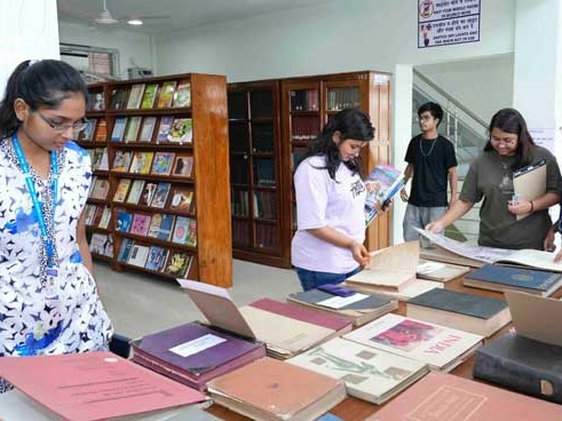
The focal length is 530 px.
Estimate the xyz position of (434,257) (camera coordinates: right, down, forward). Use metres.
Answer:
(0.64, 0.20, 2.14)

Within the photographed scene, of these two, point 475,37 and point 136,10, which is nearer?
point 475,37

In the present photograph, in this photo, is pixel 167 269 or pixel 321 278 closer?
pixel 321 278

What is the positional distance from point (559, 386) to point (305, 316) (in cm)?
67

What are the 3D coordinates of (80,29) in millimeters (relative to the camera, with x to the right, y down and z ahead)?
(-2626, -2391, 7192)

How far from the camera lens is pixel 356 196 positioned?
2274 millimetres

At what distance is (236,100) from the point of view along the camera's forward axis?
237 inches

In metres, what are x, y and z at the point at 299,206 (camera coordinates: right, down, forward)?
(0.08, -0.02, 2.20)

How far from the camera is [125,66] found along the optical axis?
767 cm

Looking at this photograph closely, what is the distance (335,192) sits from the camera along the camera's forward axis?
220 cm

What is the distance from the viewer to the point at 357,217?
89.6 inches

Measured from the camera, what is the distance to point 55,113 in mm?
1350

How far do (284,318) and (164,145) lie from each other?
3.86m

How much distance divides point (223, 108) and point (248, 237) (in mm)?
1770

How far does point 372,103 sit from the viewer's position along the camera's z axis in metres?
4.86

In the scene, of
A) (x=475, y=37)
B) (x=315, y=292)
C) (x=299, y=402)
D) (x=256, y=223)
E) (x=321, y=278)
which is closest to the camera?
(x=299, y=402)

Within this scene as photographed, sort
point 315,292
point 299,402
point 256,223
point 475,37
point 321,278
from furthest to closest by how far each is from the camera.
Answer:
point 256,223 > point 475,37 > point 321,278 > point 315,292 > point 299,402

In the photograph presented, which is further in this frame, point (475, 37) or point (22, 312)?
point (475, 37)

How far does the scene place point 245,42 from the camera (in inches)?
257

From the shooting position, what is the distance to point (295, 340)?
1285 millimetres

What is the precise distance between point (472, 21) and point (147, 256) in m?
3.80

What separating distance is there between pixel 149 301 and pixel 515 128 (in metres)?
3.42

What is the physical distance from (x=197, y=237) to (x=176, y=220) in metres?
0.44
